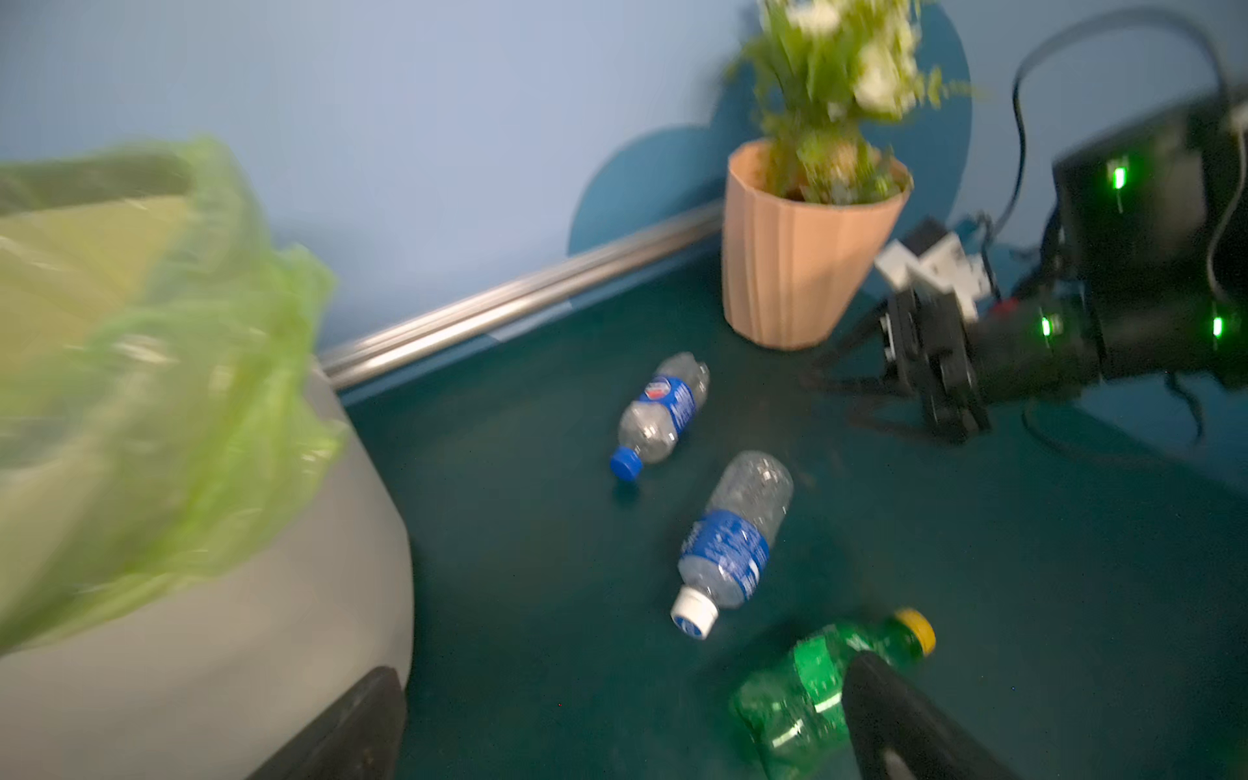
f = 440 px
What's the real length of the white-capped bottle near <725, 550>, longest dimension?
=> about 16.2cm
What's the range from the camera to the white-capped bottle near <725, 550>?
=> about 34.2cm
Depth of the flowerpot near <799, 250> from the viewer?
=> about 45.5cm
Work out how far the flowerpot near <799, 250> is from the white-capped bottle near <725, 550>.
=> about 30.5cm
